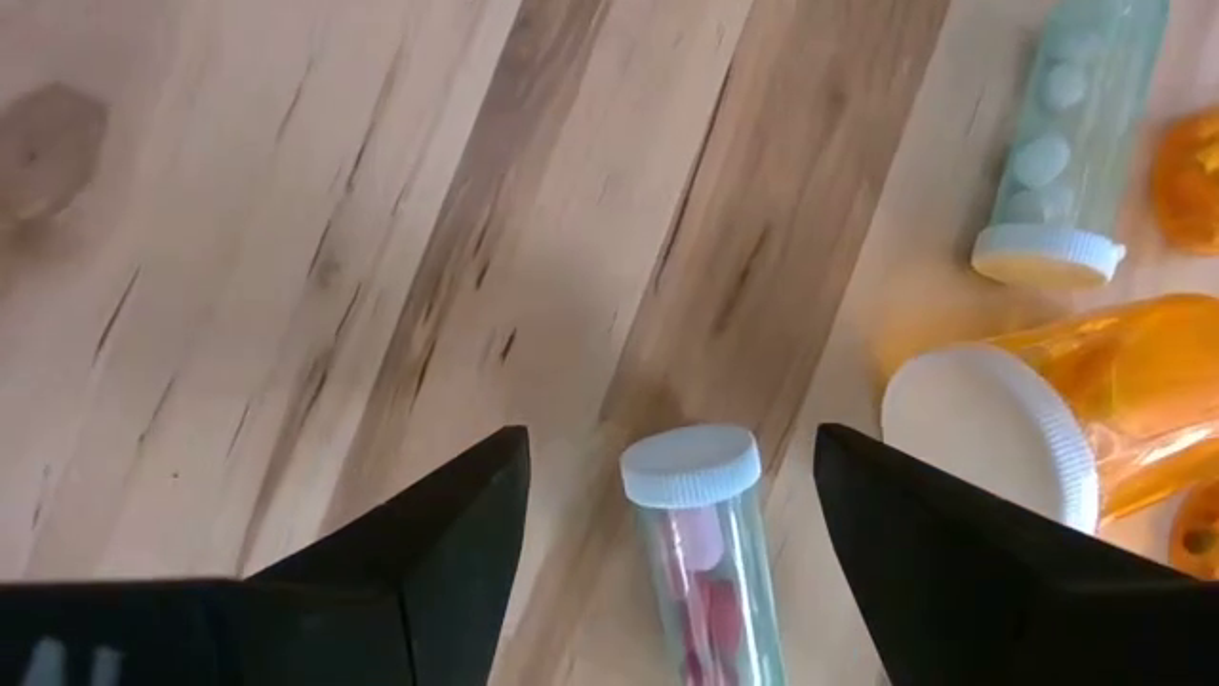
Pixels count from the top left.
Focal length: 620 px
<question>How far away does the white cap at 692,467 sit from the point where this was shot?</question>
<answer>About 11.2 cm.</answer>
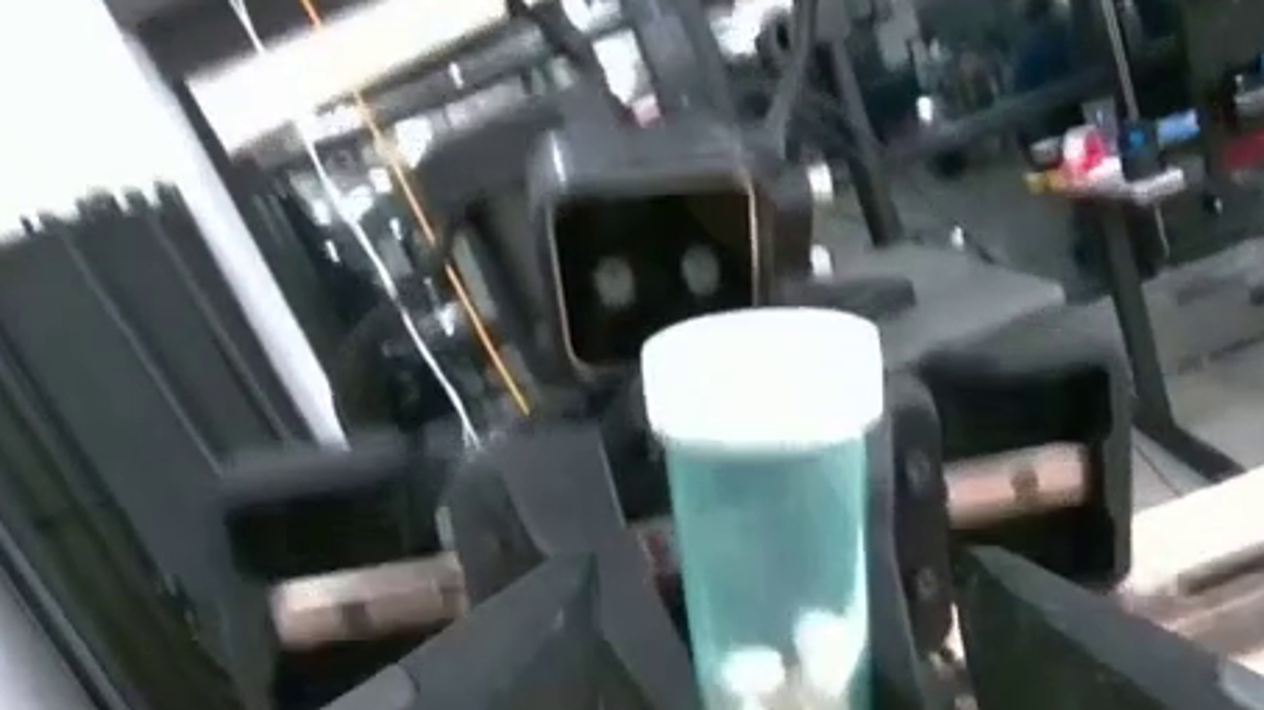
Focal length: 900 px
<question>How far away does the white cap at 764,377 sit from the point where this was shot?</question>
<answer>About 9.6 cm.</answer>
